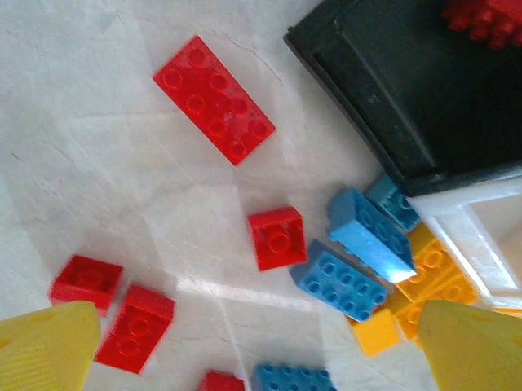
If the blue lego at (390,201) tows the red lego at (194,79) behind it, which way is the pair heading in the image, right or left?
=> Right
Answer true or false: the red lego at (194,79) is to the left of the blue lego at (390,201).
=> True
